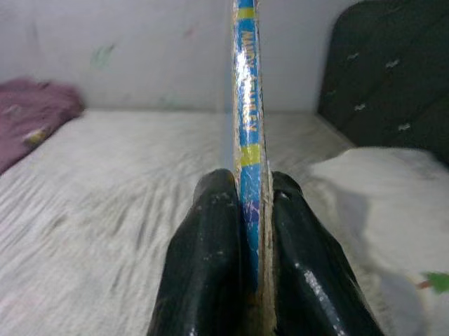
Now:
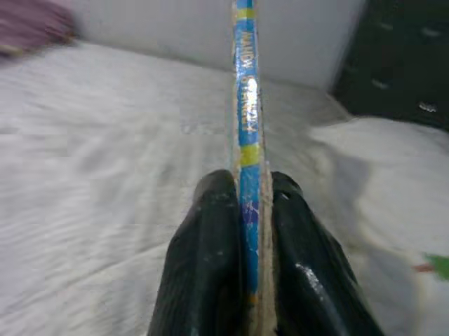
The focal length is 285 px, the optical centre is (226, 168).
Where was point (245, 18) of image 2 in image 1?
moved
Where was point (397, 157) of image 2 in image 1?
[385, 195]
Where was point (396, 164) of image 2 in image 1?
[386, 201]
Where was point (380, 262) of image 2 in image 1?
[391, 282]
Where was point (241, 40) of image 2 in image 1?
moved
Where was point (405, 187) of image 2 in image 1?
[396, 220]
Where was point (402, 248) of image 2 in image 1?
[404, 269]
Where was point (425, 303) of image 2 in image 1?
[428, 312]
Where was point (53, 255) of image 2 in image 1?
out of view
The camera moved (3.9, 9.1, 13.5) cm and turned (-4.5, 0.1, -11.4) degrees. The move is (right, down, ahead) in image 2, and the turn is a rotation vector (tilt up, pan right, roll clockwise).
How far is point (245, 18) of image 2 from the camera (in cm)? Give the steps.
Match in image 1: it moved, so can't triangulate
Depth by eye ≈ 11.3 cm
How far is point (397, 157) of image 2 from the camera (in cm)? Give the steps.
Match in image 1: (385, 195)
Lens distortion: small
Without the rotation = (385, 195) rotated by (4.5, -0.1, 11.4) degrees = (377, 203)
Disparity in y = 203 − 157 = 46 px
Pixels from centre = 203 − 168 = 35 px
Depth = (focal length × move down − pixels from centre × move ahead) / disparity = (285 × 9.1 − 35 × 13.5) / 46 = (2593.5 − 472.5) / 46 = 2121 / 46 = 46.1 cm
